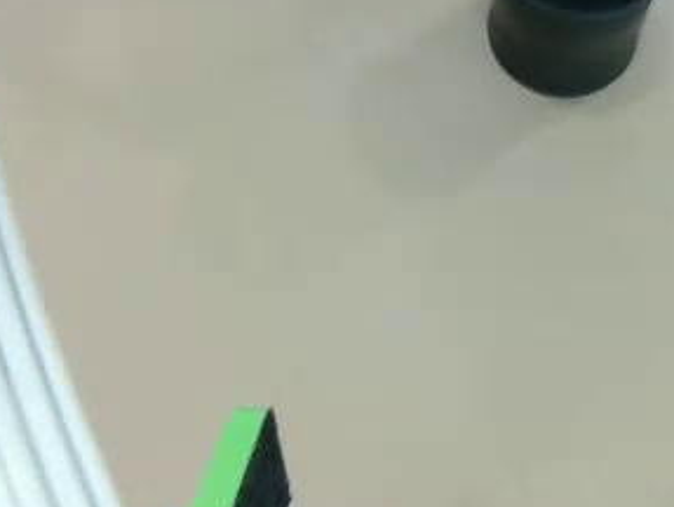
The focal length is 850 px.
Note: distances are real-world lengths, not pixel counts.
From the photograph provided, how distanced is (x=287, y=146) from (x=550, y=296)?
0.519 feet

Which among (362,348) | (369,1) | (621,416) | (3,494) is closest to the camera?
(621,416)

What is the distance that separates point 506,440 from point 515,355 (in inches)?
1.66

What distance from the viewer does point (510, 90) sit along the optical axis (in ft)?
1.43

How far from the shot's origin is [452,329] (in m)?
0.42

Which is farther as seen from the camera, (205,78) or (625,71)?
(205,78)

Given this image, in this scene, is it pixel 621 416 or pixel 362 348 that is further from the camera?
pixel 362 348

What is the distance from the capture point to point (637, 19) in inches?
13.96

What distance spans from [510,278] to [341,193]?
0.319ft

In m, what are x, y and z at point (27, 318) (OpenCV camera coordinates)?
(-0.230, 0.050, 0.604)

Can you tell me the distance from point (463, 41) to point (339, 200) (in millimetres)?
109

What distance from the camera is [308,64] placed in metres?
0.46

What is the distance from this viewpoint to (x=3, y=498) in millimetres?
585

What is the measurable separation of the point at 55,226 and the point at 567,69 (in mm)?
290

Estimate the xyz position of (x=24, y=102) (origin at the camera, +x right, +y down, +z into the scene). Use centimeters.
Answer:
(-19.0, -8.6, 48.5)

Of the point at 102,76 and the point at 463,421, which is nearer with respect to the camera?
the point at 463,421

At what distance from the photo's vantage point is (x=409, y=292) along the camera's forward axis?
16.81 inches

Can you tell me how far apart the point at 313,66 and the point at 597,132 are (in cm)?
15.7

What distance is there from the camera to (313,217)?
442mm

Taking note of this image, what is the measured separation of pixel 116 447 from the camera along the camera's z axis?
438 mm

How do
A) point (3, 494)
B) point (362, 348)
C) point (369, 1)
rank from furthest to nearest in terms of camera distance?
point (3, 494) → point (369, 1) → point (362, 348)

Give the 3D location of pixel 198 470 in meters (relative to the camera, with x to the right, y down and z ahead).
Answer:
(-0.074, 0.111, 0.429)

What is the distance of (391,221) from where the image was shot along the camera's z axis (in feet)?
1.43
